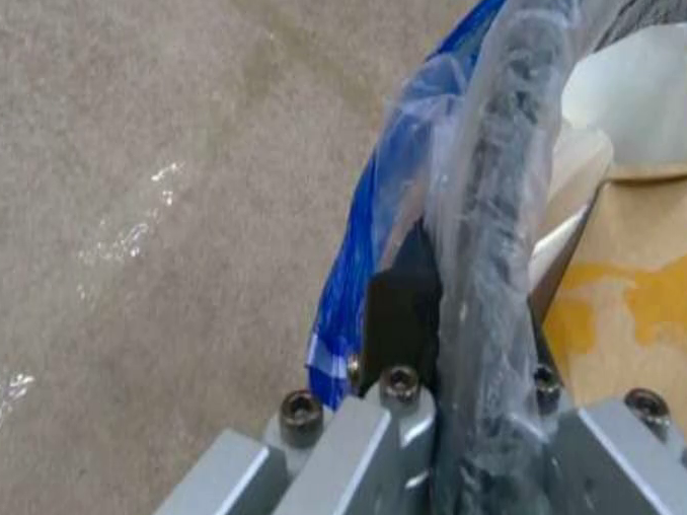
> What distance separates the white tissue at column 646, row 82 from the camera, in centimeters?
~13.6 cm
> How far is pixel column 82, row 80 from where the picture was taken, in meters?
~0.563 m
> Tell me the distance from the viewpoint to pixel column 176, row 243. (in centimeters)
~52.9 cm
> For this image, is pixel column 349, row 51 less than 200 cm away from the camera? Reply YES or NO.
YES
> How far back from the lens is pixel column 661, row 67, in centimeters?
~13.7 cm
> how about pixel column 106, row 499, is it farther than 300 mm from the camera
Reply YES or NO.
YES
